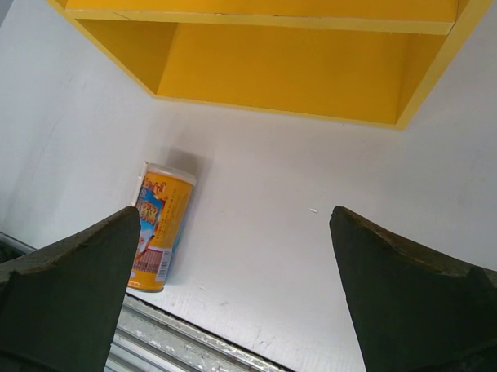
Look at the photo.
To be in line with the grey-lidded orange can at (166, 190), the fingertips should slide 8.1cm left.
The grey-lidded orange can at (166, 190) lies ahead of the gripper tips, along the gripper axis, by 13.9cm.
